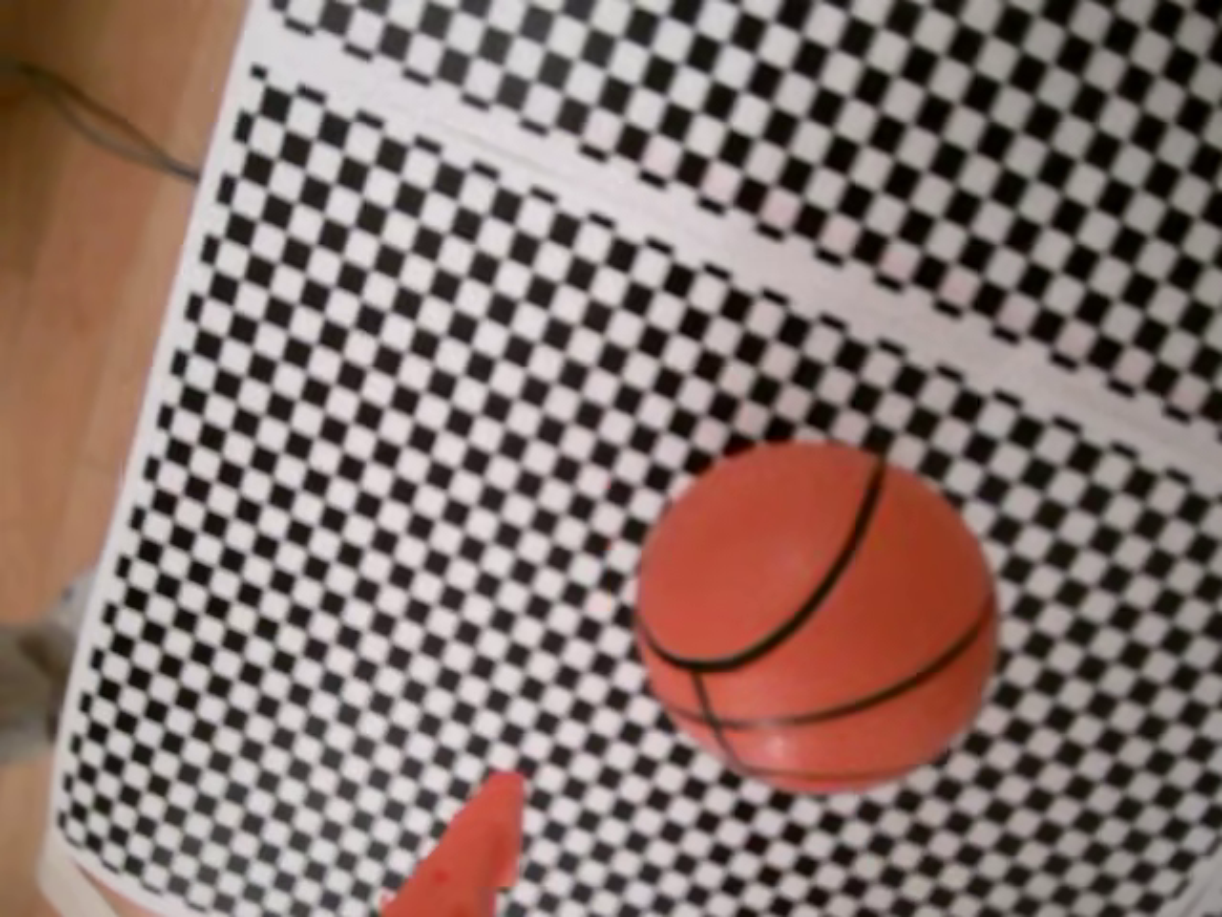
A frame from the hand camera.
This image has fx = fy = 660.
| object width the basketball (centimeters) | 5.5 |
